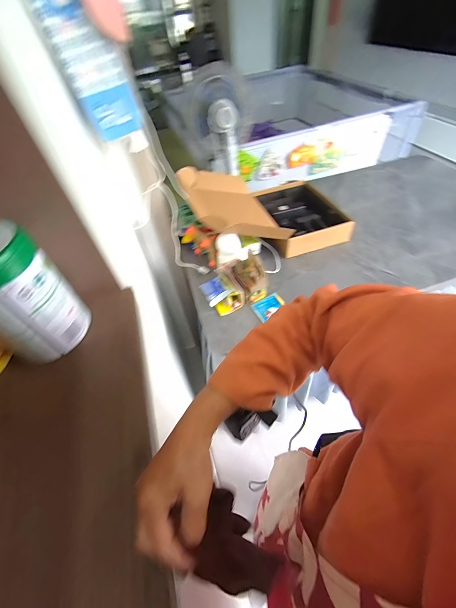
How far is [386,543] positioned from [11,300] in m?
0.457

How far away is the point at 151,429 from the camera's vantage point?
375 millimetres

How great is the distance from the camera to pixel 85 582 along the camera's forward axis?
0.272 metres

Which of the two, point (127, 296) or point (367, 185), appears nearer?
point (127, 296)

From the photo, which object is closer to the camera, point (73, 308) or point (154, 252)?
point (73, 308)

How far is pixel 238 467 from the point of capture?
1181 millimetres

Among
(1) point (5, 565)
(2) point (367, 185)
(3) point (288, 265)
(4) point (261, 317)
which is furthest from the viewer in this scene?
(2) point (367, 185)

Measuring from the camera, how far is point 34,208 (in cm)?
45.0

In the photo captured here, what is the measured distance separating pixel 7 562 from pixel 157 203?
905mm

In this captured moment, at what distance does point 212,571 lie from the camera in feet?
0.762

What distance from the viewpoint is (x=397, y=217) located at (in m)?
1.118

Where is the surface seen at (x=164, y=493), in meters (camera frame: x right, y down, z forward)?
(-0.056, 0.168, 0.236)

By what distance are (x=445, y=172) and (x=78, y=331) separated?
5.470 feet

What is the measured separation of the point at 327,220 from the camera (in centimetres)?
108.2

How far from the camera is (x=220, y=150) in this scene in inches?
69.10

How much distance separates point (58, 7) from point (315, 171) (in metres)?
2.391

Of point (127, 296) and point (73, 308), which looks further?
point (127, 296)

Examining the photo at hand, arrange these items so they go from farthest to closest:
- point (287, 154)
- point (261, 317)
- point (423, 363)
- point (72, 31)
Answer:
point (287, 154)
point (261, 317)
point (72, 31)
point (423, 363)

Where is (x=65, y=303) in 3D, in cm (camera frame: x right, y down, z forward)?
(-26.8, 0.0, 43.9)

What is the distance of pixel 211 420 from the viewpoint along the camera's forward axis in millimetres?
268

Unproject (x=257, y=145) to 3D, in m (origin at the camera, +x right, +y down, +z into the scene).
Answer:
(0.225, -1.206, 2.036)

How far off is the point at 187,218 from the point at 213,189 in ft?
0.510

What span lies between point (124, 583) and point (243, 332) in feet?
1.945
